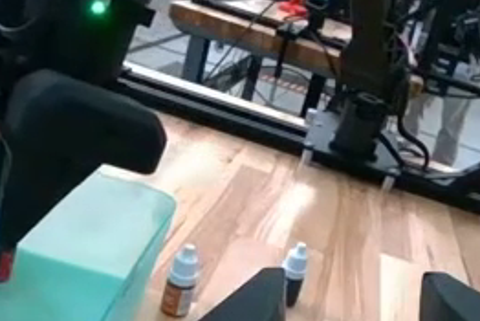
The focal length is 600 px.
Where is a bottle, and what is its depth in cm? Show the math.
Pixel: (178, 299)
Endpoints: (172, 314), (194, 248)
Span in the image = √((194 - 172)² + (314 - 248)²) = 70 px
Actual span ≈ 4.5 cm
Distance = focal length · actual span / span in the image = 600 · 4.5 / 70 = 38.6 cm
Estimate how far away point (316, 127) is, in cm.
77.5
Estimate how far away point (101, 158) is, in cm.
25.2
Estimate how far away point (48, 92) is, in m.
0.238
